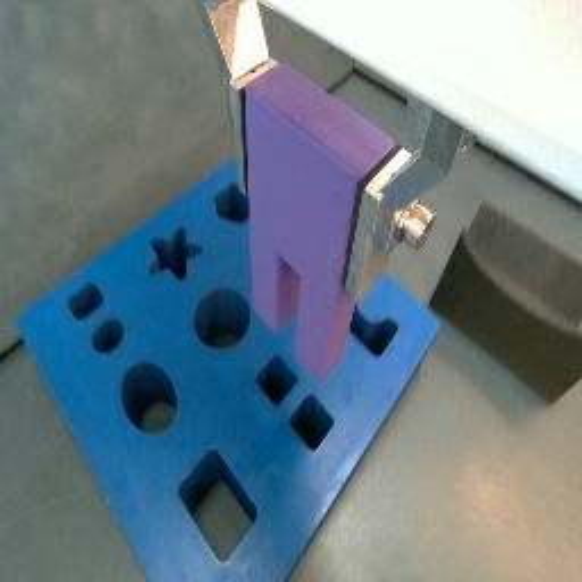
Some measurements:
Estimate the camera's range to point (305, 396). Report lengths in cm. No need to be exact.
Close to 24 cm.
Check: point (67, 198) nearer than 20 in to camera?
yep
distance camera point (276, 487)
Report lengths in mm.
Depth: 213 mm.
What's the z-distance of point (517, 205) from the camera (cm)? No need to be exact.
It's about 43 cm away.
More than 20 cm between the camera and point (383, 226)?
nope
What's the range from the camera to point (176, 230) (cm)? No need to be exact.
Roughly 31 cm from the viewpoint.
